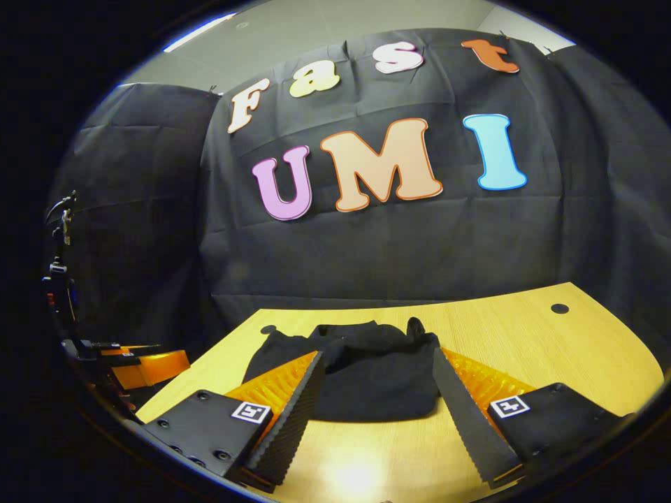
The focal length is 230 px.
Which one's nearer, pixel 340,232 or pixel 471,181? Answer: Pixel 471,181
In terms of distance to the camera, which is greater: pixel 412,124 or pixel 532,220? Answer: Pixel 412,124
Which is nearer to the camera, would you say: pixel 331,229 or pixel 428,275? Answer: Pixel 428,275
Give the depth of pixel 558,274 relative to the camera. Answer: Approx. 48.7 centimetres
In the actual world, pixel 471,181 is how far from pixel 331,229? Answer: Approx. 50.0 centimetres
